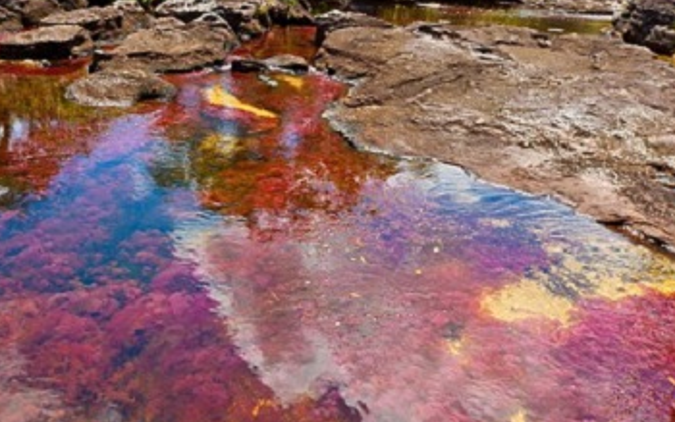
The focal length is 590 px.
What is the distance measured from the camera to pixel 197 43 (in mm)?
12520

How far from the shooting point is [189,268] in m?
5.11

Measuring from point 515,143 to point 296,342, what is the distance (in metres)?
5.18

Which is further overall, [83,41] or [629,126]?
[83,41]

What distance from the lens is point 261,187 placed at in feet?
22.4

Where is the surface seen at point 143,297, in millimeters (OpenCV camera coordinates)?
(-1550, 685, 4626)

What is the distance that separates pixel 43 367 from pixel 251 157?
4.35m

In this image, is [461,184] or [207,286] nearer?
[207,286]

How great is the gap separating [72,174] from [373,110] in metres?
5.00

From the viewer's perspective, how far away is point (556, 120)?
929 cm

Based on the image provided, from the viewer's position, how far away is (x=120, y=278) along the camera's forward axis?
15.8 feet

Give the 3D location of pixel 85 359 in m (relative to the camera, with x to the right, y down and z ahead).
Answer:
(-1.72, 1.01, 3.93)

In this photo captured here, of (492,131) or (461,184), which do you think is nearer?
(461,184)

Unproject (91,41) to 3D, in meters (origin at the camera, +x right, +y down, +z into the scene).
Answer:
(-6.01, -4.14, 13.26)

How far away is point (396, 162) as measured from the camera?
26.1ft

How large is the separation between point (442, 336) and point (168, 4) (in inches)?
537

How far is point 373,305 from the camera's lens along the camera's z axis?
16.5ft

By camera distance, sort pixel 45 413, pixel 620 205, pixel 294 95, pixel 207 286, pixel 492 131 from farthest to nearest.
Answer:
pixel 294 95 → pixel 492 131 → pixel 620 205 → pixel 207 286 → pixel 45 413

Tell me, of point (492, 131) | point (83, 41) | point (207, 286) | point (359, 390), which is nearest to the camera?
point (359, 390)

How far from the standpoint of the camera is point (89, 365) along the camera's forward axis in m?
3.89

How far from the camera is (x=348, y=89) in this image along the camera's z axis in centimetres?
1137

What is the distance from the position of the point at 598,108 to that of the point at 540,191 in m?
3.00

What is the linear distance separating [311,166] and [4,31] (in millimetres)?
11323
